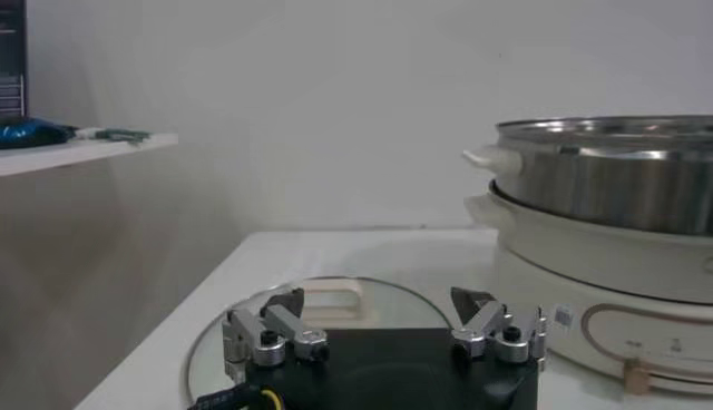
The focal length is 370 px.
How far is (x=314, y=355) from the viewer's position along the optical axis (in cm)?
16.1

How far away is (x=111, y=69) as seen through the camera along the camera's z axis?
2.272ft

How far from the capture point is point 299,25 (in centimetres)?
65.3

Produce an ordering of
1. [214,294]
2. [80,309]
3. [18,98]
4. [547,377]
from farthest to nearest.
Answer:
[80,309] > [18,98] > [214,294] > [547,377]

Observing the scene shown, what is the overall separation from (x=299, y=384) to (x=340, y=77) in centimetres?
61.3

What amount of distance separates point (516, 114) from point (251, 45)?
504mm

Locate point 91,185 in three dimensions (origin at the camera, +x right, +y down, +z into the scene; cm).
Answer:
(-56.0, -4.8, 75.7)

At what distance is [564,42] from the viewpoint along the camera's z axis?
63.5cm

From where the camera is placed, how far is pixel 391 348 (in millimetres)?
170

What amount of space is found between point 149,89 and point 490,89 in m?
0.644

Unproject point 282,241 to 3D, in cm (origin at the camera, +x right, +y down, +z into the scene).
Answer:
(-14.8, 6.2, 69.8)

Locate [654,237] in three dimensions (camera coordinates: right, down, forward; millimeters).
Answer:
(221, 22, 272)

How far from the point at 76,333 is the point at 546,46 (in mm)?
1172

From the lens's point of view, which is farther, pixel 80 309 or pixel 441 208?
pixel 80 309

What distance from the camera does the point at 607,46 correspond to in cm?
63.2

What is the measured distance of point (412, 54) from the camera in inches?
25.81

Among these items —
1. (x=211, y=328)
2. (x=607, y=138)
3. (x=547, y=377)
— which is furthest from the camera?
(x=211, y=328)

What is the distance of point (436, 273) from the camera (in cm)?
54.6

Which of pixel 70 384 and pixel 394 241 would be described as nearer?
pixel 394 241

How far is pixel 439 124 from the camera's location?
68.6 centimetres

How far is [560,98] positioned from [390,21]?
0.338m

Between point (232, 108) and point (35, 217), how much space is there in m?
0.510
